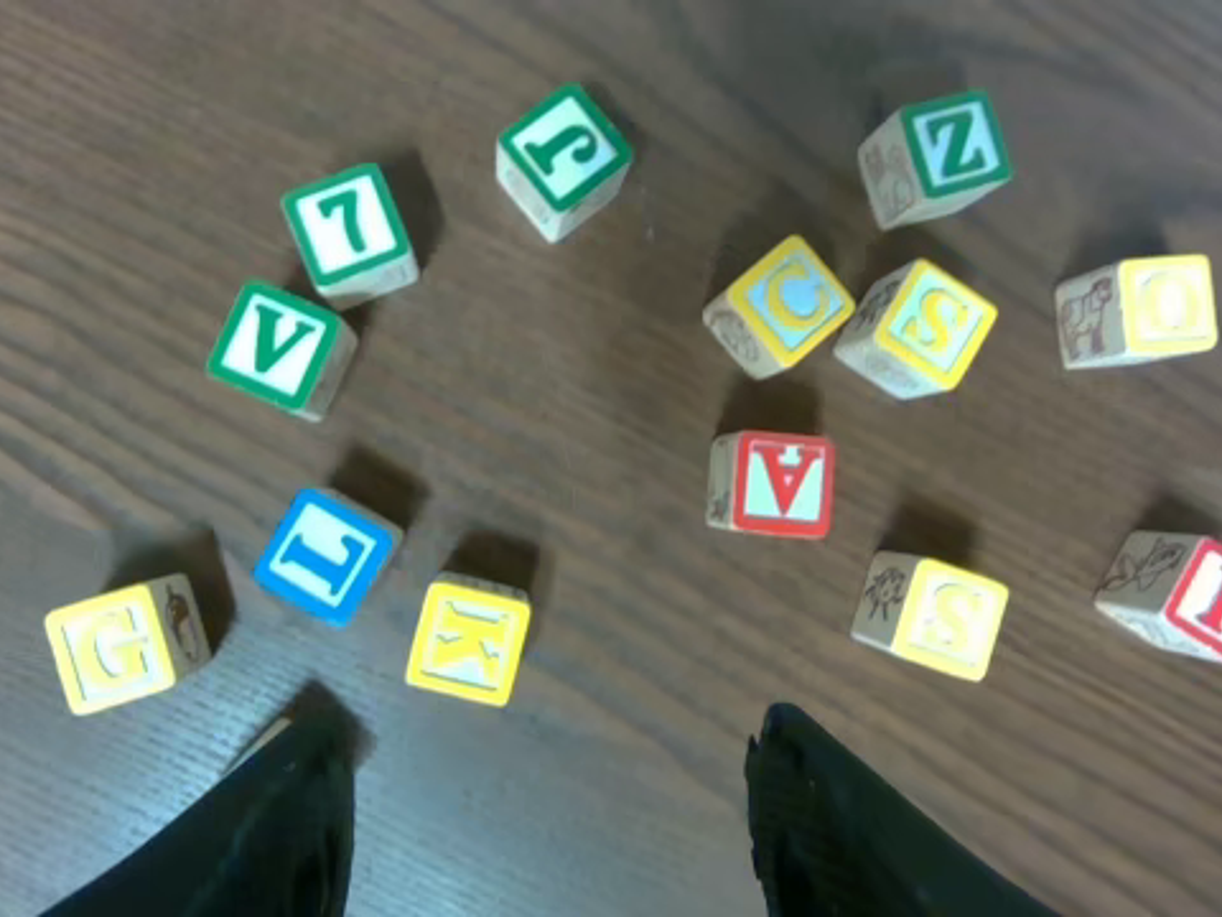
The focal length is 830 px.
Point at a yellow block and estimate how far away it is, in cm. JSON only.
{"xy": [474, 612], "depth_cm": 23.5}
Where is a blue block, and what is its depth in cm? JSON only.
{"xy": [327, 556], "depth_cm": 23.3}
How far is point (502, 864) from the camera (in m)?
0.262
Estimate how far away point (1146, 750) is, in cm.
27.7
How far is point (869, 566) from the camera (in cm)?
27.3
